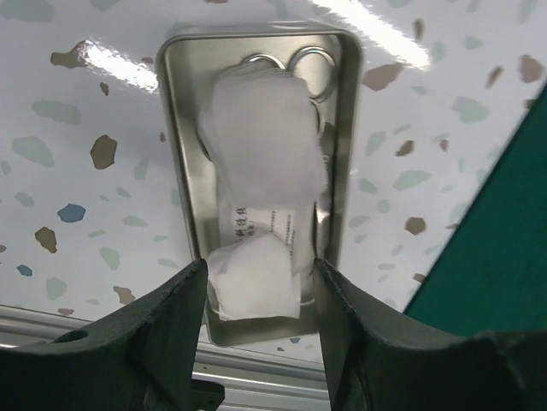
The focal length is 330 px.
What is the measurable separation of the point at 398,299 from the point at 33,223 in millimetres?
270

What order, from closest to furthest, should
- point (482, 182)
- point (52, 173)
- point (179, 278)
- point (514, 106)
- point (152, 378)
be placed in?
point (152, 378), point (179, 278), point (52, 173), point (514, 106), point (482, 182)

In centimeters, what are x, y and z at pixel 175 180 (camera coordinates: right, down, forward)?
(-6.0, -1.6, 19.2)

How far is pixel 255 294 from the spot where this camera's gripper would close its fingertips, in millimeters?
77

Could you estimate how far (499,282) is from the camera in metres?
0.289

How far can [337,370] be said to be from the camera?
0.096 meters

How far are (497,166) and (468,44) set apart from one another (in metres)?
0.088

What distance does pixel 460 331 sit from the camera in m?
0.322

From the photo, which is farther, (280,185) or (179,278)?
(280,185)

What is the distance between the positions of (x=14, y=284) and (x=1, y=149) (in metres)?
0.097

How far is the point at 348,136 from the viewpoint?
186mm

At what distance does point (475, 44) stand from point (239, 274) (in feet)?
0.600

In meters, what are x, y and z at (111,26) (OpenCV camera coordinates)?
(-0.074, -0.081, 0.146)

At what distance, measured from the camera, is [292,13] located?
155 mm

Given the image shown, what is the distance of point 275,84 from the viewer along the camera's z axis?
160 millimetres

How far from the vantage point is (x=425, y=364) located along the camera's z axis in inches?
1.78

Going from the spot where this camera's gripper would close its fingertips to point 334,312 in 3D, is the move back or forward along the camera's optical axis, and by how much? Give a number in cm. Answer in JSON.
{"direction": "back", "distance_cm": 5.0}

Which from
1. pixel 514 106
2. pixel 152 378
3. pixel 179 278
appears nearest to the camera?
pixel 152 378

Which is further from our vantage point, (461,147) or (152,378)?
(461,147)

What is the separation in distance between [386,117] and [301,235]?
9.0 cm

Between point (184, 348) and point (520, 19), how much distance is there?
22.1cm

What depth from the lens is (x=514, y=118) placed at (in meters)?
0.204

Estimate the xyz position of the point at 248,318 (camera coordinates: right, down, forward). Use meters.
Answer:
(-0.022, 0.080, 0.243)

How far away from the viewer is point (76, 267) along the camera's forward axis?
0.214 m

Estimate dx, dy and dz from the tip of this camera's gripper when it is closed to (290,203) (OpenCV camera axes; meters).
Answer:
(0.014, -0.027, 0.028)

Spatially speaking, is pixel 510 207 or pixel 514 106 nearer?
pixel 514 106

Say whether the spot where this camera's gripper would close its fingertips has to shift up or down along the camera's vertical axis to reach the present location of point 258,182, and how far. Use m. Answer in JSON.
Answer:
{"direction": "up", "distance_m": 0.037}
